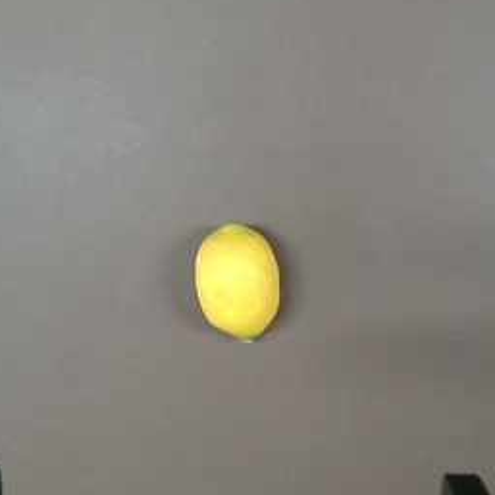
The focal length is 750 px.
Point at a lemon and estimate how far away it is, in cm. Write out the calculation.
Location: (235, 262)
Edges: (236, 224), (236, 336)
Span in the image = 336 − 224 = 112 px
True span ≈ 8.3 cm
Depth = focal length × true span / span in the image = 750 × 8.3 / 112 = 55.6 cm
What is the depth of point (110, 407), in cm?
60.3
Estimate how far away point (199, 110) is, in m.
0.59
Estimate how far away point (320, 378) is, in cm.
60.3
